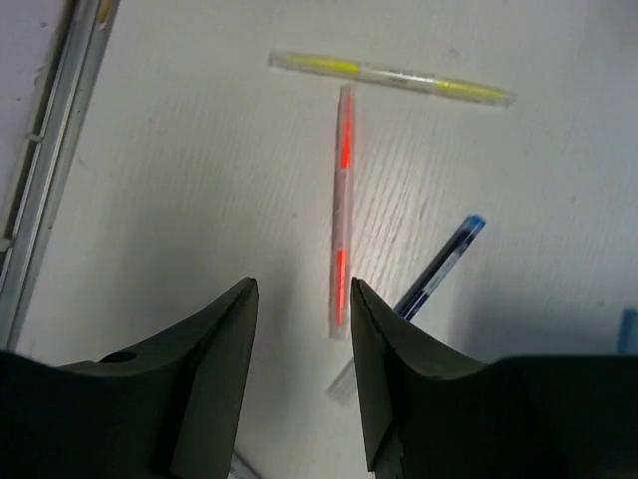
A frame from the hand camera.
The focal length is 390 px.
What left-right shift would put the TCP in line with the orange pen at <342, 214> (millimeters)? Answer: Roughly 20mm right for the orange pen at <342, 214>.
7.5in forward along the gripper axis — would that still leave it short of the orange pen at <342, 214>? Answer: no
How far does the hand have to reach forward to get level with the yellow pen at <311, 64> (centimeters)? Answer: 15.1cm from the fingertips.
